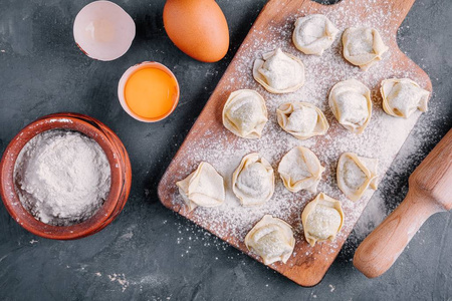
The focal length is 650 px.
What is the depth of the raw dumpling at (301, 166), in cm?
48.0
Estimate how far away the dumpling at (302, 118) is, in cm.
47.6
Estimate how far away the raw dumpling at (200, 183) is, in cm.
47.4
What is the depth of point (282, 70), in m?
0.476
